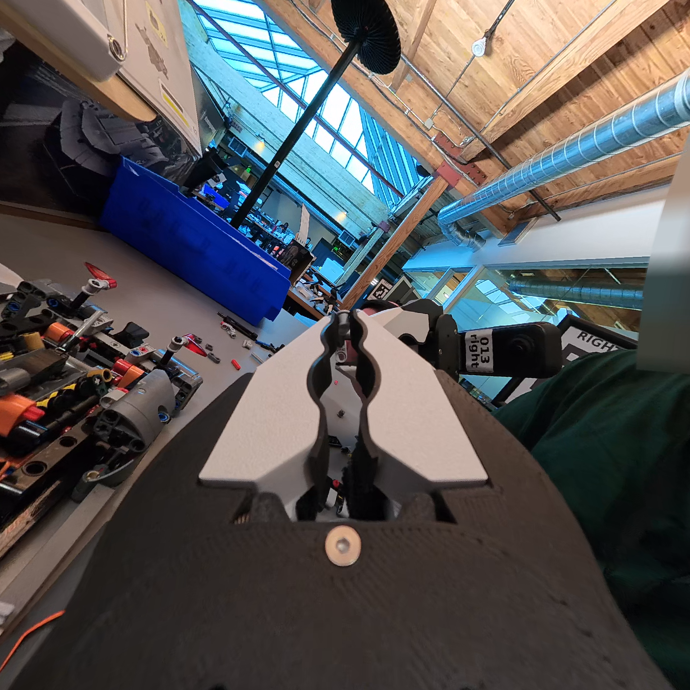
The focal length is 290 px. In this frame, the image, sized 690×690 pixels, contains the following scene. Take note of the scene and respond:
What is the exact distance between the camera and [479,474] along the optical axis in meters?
0.064

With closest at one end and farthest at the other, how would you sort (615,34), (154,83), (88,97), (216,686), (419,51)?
(216,686) < (154,83) < (88,97) < (615,34) < (419,51)

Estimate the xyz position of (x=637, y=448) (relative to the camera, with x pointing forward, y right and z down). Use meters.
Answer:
(0.264, 0.267, 0.095)

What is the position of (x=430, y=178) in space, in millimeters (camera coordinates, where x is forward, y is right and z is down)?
(4712, 1395, -2705)

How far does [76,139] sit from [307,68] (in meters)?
6.490

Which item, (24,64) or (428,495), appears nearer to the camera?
(428,495)

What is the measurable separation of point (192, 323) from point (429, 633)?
0.383m

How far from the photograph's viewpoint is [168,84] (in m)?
0.255

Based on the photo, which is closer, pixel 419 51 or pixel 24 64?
pixel 24 64

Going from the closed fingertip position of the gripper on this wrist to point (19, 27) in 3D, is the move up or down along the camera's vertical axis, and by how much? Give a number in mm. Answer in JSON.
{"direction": "up", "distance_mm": 143}

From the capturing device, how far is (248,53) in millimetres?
4837

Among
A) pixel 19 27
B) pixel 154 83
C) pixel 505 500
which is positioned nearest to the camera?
pixel 505 500

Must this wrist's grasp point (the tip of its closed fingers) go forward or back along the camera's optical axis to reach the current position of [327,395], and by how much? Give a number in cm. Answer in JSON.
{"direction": "forward", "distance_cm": 31.7}

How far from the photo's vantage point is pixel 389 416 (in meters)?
0.079

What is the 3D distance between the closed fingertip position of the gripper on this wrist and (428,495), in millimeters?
104

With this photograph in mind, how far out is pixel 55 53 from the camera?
0.525 ft

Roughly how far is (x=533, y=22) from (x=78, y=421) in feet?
12.500

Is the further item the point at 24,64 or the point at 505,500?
the point at 24,64

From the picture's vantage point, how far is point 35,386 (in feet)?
0.444

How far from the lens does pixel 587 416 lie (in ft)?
1.045

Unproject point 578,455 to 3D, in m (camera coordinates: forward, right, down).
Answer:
(0.295, 0.238, 0.112)

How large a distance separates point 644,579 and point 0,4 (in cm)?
51.5

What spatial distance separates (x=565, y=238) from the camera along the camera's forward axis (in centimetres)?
304.5

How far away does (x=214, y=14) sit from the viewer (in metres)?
4.677

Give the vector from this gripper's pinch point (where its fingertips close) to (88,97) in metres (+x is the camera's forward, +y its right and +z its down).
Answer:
(0.162, -0.278, -0.253)

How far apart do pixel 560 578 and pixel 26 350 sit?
0.712 ft

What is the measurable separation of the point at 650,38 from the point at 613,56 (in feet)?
0.758
